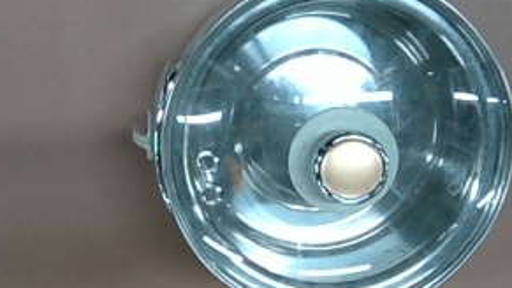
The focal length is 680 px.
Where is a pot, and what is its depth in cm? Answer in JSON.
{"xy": [333, 162], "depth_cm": 41.1}
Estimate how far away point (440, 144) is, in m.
0.52
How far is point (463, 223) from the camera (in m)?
0.49
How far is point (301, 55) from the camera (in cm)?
54.6
